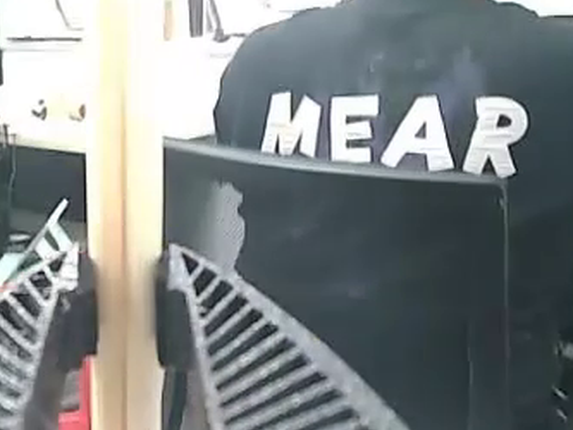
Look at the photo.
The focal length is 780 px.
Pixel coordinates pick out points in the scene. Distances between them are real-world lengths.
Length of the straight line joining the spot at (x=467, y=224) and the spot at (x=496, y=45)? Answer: 169 mm
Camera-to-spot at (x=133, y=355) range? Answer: 129 mm
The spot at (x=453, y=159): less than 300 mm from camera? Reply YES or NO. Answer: NO
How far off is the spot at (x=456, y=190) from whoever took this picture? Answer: 678 mm
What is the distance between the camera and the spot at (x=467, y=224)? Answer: 688 mm
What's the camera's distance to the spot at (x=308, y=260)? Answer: 738 mm
